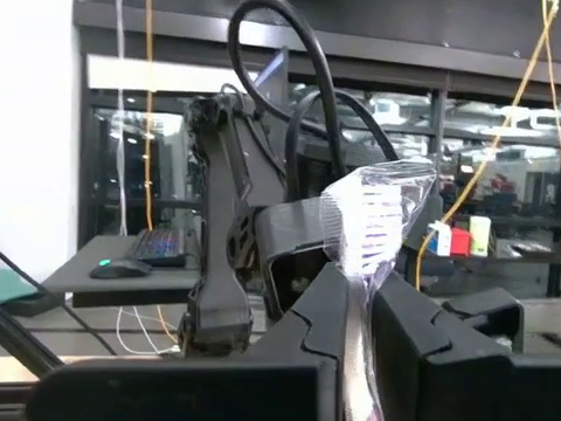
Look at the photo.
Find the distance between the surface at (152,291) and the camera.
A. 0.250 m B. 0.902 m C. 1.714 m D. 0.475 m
B.
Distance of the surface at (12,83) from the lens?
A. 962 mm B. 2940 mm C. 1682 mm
B.
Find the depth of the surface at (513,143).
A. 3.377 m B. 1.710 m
A.
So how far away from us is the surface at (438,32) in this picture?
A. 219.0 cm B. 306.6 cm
B.
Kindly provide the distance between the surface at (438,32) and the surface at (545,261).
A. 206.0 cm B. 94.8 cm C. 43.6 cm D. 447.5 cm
A.
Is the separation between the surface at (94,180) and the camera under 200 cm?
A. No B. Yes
A.
